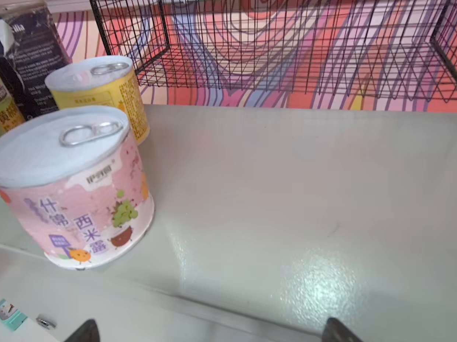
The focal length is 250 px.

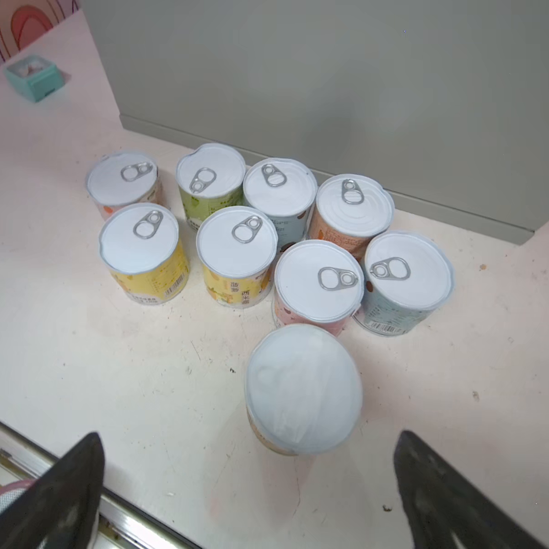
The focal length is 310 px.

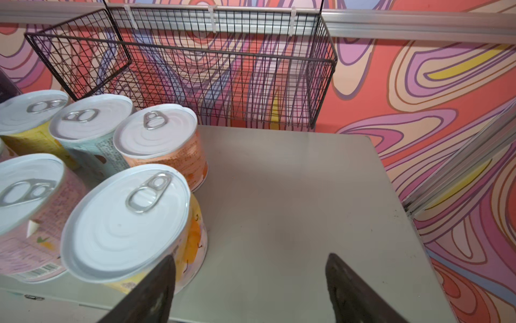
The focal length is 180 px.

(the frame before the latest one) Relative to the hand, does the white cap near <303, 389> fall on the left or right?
right
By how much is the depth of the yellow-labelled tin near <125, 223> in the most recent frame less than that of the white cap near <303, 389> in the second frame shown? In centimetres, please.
8.3
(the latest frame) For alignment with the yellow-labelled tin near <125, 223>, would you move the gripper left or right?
left
